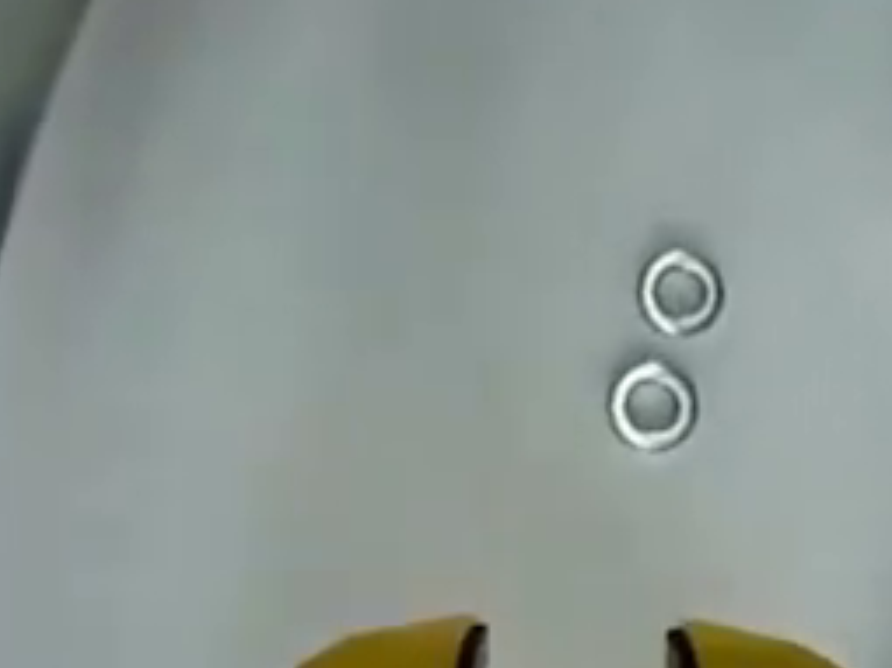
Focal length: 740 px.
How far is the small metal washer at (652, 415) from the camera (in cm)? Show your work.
Actual span ~ 1.9 cm
Edge pixels: (652, 361), (652, 452)
Span in the image = 452 - 361 = 91 px
Distance = focal length * actual span / span in the image = 740 * 1.9 / 91 = 15.5 cm
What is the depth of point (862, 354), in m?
0.16
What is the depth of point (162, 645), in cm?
14.2
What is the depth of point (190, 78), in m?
0.18
